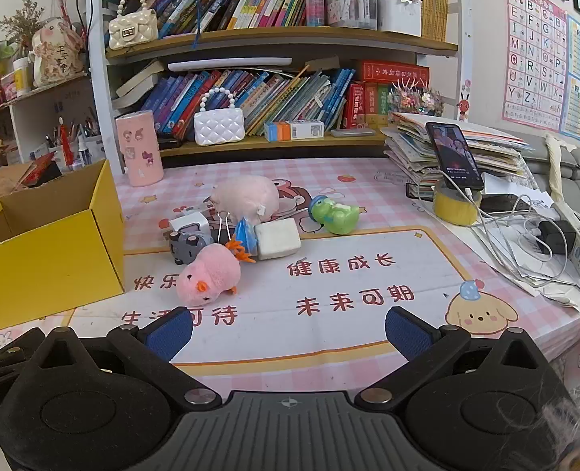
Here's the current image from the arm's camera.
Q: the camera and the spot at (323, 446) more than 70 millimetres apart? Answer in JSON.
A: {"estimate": false}
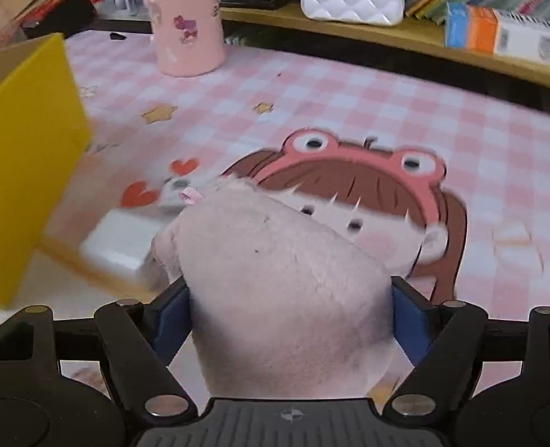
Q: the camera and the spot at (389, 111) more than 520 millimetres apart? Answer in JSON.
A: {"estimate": false}
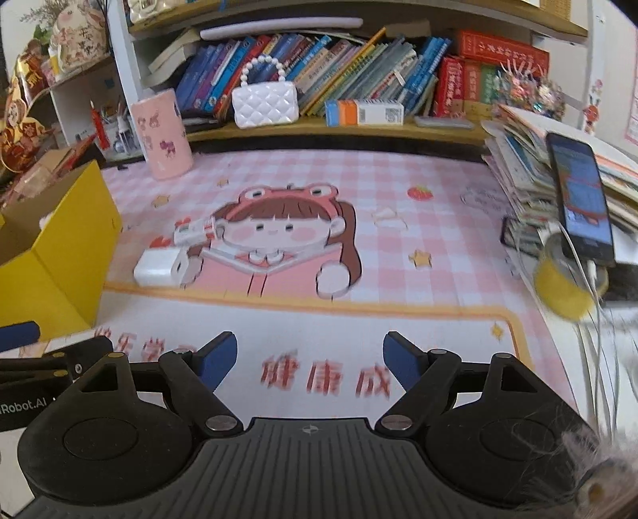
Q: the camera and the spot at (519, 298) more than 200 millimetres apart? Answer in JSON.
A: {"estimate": true}
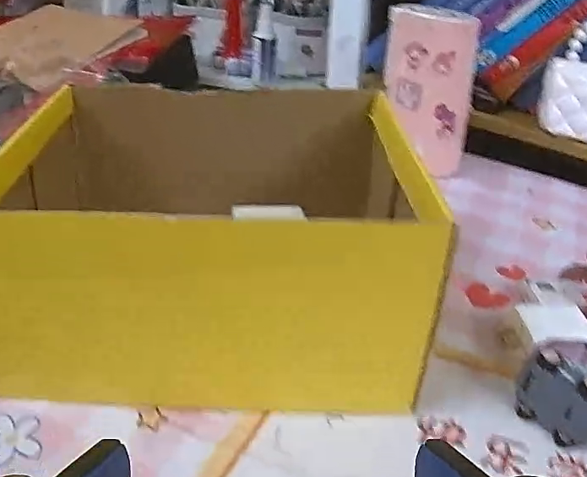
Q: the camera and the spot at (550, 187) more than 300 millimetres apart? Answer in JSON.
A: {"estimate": true}
